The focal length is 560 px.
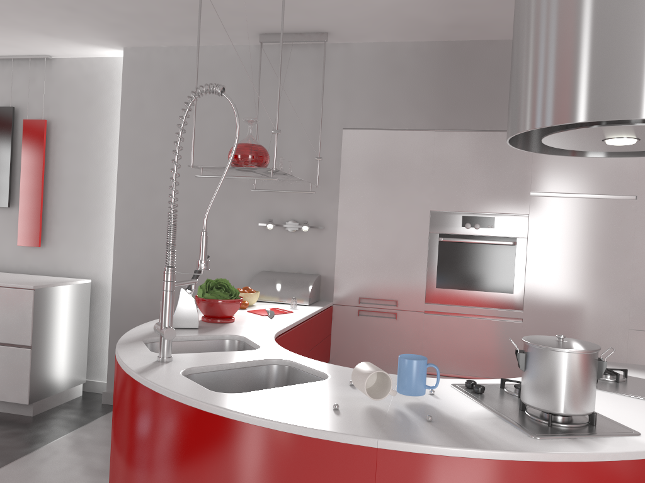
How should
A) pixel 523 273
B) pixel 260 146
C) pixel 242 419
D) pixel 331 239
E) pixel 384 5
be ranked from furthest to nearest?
1. pixel 331 239
2. pixel 523 273
3. pixel 384 5
4. pixel 260 146
5. pixel 242 419

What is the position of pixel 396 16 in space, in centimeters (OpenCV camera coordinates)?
(42, -129, 320)

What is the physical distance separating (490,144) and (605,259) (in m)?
0.97

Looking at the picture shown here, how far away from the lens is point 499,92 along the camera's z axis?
3482 mm

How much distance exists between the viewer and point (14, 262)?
177 inches

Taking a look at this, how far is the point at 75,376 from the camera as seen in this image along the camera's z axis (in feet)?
13.6

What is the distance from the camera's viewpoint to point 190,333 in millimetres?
2357

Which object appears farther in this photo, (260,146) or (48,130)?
(48,130)

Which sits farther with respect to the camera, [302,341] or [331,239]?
[331,239]

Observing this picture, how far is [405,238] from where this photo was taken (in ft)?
11.8

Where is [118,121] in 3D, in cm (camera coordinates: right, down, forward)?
(-157, -92, 429)

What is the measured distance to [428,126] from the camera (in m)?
3.58

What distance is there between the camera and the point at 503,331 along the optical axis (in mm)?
3480

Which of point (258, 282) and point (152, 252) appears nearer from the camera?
point (258, 282)

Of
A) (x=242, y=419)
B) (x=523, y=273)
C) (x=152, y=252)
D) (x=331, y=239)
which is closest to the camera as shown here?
(x=242, y=419)

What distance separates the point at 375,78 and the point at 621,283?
6.49 feet

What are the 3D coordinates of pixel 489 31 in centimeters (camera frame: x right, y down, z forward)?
(100, -126, 336)

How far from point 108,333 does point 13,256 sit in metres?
1.04

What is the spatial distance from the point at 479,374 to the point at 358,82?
204 centimetres

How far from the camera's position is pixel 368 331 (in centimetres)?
366

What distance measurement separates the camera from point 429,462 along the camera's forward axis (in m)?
1.23

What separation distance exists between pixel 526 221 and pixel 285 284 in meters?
1.55

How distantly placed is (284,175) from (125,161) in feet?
5.52
